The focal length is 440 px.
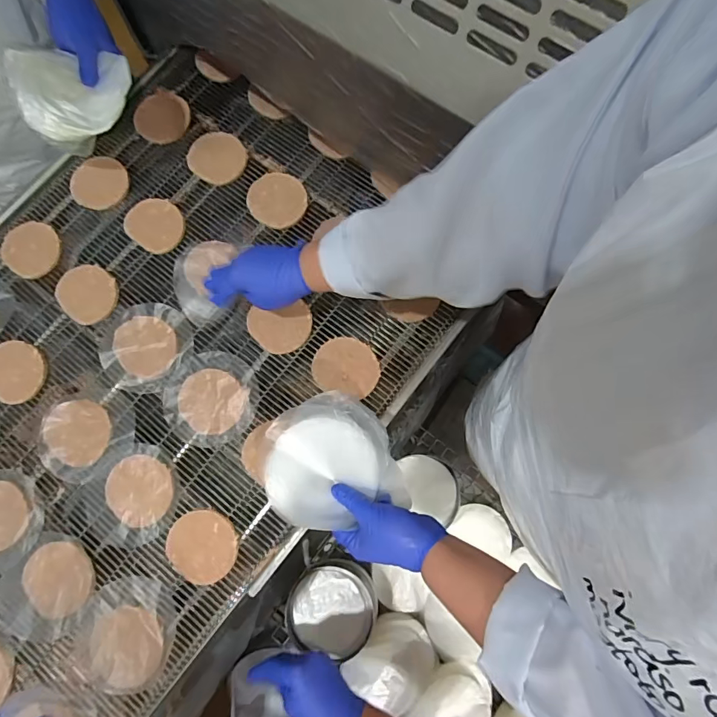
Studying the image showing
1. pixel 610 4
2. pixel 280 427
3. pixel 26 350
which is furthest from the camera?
pixel 26 350

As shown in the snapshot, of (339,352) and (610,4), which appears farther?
(339,352)

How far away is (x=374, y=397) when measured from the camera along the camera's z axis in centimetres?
56.3

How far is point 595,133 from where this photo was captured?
251 mm

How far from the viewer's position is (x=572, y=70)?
11.49 inches

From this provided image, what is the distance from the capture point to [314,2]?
447 millimetres

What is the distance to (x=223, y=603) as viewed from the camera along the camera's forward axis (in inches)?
21.12

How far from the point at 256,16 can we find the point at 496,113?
33.7 centimetres

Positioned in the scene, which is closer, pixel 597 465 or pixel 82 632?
pixel 597 465

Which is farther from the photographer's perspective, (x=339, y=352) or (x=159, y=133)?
(x=159, y=133)

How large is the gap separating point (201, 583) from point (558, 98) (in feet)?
1.930

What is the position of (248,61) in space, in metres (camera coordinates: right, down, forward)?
(-0.139, -0.378, 0.586)

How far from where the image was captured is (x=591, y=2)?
1.098 ft

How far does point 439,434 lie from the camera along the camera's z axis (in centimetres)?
132.1

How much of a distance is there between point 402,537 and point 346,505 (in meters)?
0.073

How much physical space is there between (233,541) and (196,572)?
55mm

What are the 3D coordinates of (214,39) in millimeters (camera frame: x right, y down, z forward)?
(-186, -413, 599)

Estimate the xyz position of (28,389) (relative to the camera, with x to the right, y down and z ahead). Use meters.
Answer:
(-0.435, 0.043, 0.592)

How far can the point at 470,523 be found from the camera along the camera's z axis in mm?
806

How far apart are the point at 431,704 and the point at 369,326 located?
612 millimetres

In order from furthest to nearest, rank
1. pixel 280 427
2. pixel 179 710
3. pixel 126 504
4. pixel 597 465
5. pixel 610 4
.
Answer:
pixel 179 710
pixel 126 504
pixel 280 427
pixel 610 4
pixel 597 465

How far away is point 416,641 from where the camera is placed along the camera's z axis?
720 mm

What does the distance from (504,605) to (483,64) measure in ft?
1.532
